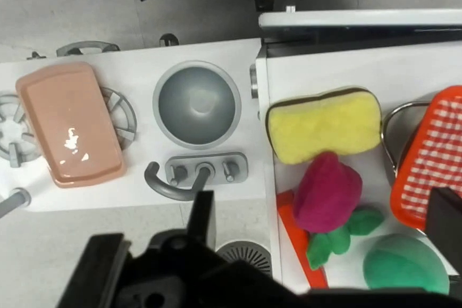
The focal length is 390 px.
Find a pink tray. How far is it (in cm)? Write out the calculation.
Location: (67, 98)
Edges: (50, 66), (93, 185)
Apparent size = √((93 - 50)² + (185 - 66)²) = 127 px
Actual size ≈ 23.0 cm
Distance = focal length × actual size / apparent size = 390 × 23.0 / 127 = 70.6 cm
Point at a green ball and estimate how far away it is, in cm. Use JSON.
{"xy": [405, 264], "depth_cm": 31.6}
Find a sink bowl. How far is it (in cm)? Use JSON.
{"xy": [198, 107], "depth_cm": 75.9}
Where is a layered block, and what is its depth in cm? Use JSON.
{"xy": [324, 126], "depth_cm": 28.5}
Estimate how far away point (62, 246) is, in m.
1.404
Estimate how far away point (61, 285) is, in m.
1.454
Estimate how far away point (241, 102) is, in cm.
73.1
